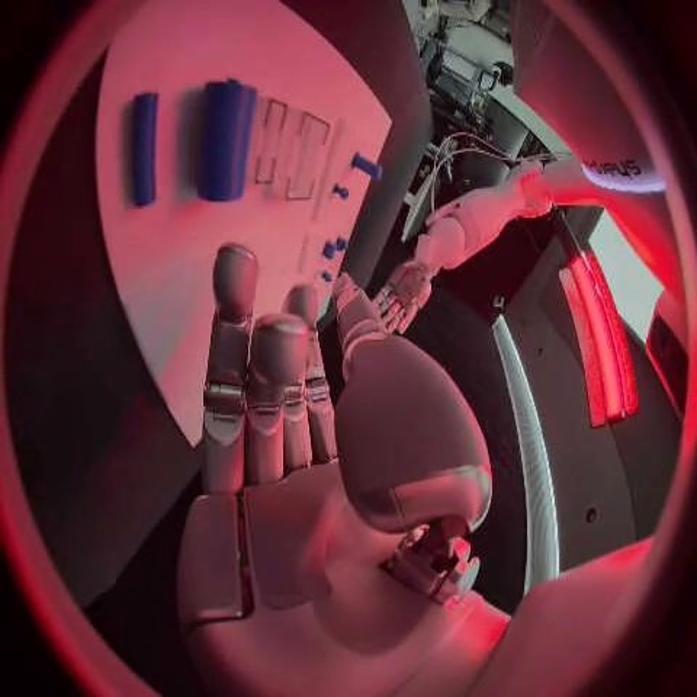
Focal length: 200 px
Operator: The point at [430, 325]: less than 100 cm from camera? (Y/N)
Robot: N.
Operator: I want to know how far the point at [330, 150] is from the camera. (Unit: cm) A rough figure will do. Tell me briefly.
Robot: Somewhere near 19 cm.
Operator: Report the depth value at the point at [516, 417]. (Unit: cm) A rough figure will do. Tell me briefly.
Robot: Looks like 146 cm.
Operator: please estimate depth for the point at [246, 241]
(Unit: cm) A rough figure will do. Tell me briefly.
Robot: Maybe 16 cm.
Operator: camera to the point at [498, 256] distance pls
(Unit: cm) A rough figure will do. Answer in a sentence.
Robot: The point at [498, 256] sits about 205 cm away.
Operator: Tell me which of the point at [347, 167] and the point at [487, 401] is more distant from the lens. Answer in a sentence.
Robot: I think the point at [487, 401].
